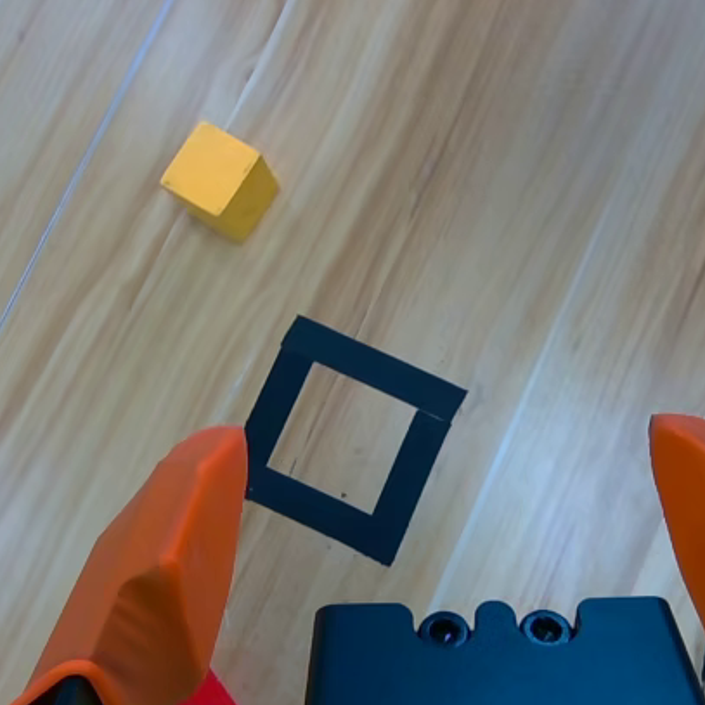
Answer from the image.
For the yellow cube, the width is 5.3 cm.
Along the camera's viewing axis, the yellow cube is 34.6 cm out.
